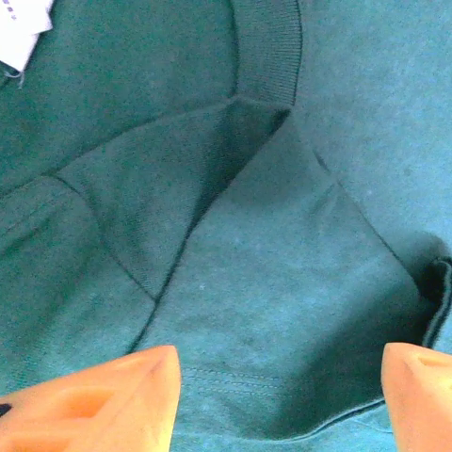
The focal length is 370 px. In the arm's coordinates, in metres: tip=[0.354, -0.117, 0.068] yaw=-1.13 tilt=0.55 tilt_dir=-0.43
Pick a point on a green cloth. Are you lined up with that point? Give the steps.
Green cloth: at (154, 204)
Spot straight below the gripper: (221, 303)
Offset right in the picture ≈ -0.023 m
Offset up in the picture ≈ 0.038 m
Picture right, in the arm's axes = (cos(yaw), sin(yaw)) = (cos(-1.13), sin(-1.13)) = (0.427, -0.904)
Picture up, in the arm's axes = (-sin(yaw), cos(yaw)) = (0.904, 0.427)
Move = offset right × picture right + offset up × picture up = -0.023 × (0.427, -0.904) + 0.038 × (0.904, 0.427) = (0.025, 0.037) m
Target = tip + move = (0.354, -0.117) + (0.025, 0.037) = (0.379, -0.080) m
Length of the move = √(0.025² + 0.037²) = 0.045 m
Lined up (within 0.02 m)? 0.045 ≥ 0.02, so no
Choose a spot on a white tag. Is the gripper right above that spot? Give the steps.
White tag: at (12, 24)
Spot straight below the gripper: (221, 303)
Offset right in the picture ≈ -0.060 m
Offset up in the picture ≈ 0.091 m
Picture right, in the arm's axes = (cos(yaw), sin(yaw)) = (cos(-1.13), sin(-1.13)) = (0.427, -0.904)
Picture up, in the arm's axes = (-sin(yaw), cos(yaw)) = (0.904, 0.427)
Move = offset right × picture right + offset up × picture up = -0.060 × (0.427, -0.904) + 0.091 × (0.904, 0.427) = (0.057, 0.093) m
Target = tip + move = (0.354, -0.117) + (0.057, 0.093) = (0.411, -0.024) m
Length of the move = √(0.057² + 0.093²) = 0.109 m
Lined up (within 0.02 m)? 0.109 ≥ 0.02, so no
